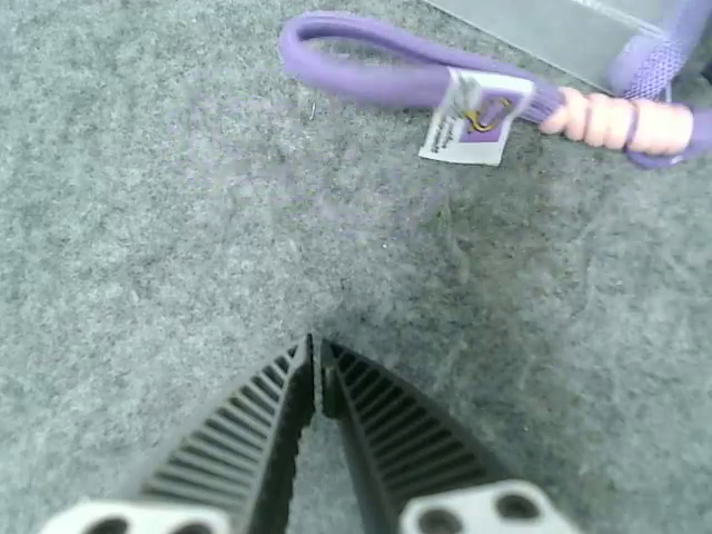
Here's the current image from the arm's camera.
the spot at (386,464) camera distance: 8.5 cm.
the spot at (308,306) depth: 15.8 cm.
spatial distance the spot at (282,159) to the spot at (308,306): 5.2 cm.
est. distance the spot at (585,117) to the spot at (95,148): 16.5 cm.
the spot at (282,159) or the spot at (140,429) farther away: The spot at (282,159).
